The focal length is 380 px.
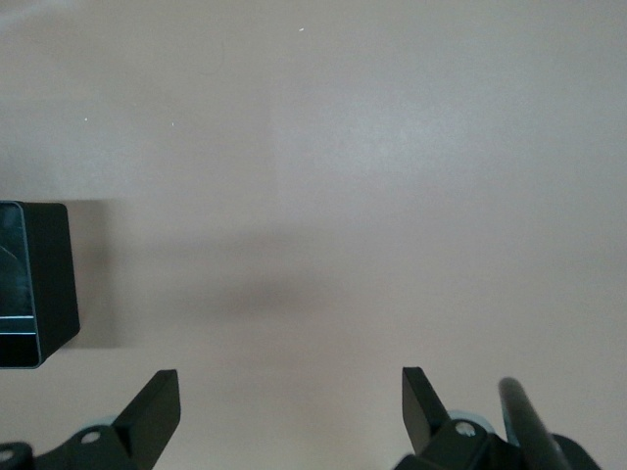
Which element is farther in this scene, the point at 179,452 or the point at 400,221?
the point at 179,452

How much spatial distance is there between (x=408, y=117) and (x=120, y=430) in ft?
1.811

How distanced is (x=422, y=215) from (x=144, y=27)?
512 millimetres

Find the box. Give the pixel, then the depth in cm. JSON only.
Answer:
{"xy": [40, 284], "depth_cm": 52.6}

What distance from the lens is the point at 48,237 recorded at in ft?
1.801

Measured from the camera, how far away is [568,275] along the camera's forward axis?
0.594m

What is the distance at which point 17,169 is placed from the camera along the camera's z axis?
23.79 inches

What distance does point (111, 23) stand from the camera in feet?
1.865

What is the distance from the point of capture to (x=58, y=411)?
662mm

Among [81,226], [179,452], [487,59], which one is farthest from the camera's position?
[179,452]

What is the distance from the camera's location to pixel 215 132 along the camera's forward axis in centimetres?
58.5

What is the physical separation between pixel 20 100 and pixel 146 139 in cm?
20.8

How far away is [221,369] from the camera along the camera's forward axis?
0.639 metres

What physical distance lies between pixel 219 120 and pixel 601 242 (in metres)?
0.621

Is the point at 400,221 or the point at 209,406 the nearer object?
the point at 400,221

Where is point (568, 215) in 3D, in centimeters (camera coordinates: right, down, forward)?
(39.1, -3.2, 58.1)

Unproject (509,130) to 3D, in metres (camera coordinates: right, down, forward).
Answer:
(0.292, -0.160, 0.567)

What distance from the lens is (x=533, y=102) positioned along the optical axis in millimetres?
560
